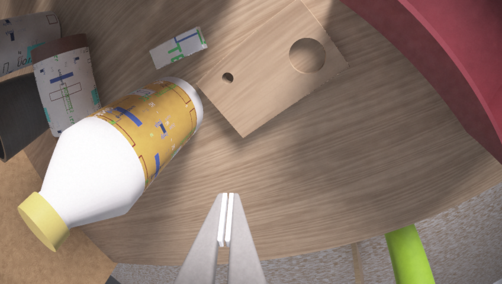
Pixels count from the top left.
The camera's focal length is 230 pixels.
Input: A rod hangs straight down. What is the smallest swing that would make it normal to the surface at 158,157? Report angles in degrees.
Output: 90°
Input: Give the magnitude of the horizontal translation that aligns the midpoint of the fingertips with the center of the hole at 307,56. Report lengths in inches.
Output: 1.8 inches
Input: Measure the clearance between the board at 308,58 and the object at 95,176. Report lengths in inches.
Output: 0.4 inches
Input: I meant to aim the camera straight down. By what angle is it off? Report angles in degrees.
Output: 30°
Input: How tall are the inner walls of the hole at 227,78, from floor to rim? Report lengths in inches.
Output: 0.4 inches
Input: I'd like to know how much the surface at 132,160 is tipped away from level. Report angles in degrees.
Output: 90°
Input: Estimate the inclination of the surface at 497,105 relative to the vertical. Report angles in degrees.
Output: 0°
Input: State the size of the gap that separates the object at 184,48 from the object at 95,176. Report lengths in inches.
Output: 0.4 inches
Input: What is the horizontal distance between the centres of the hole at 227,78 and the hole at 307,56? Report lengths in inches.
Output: 2.6 inches
